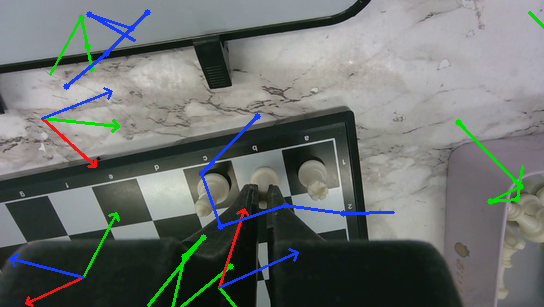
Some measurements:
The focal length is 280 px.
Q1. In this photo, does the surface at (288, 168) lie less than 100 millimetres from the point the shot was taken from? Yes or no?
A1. no

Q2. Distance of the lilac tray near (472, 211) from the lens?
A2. approx. 169 millimetres

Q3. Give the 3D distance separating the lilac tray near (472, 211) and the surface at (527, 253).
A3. approx. 91 millimetres

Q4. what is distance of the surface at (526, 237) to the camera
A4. approx. 190 millimetres

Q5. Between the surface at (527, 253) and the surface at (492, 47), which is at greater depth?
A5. the surface at (527, 253)

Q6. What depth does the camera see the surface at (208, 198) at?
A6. approx. 155 millimetres

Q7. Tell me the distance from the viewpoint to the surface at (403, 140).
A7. approx. 184 millimetres

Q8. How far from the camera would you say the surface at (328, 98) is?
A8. approx. 176 millimetres

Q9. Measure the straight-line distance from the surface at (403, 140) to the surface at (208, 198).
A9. approx. 130 millimetres

